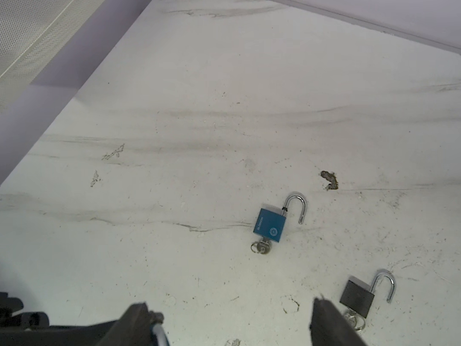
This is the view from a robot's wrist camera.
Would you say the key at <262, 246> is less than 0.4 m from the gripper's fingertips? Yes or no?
Yes.
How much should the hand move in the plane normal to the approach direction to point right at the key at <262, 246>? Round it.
Right 2 in, down 8 in.
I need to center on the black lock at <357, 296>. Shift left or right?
Right.
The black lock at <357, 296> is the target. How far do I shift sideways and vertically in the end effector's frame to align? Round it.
Right 6 in, down 9 in.
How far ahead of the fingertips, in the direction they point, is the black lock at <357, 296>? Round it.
7 in.
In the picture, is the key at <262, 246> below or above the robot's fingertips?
Above.
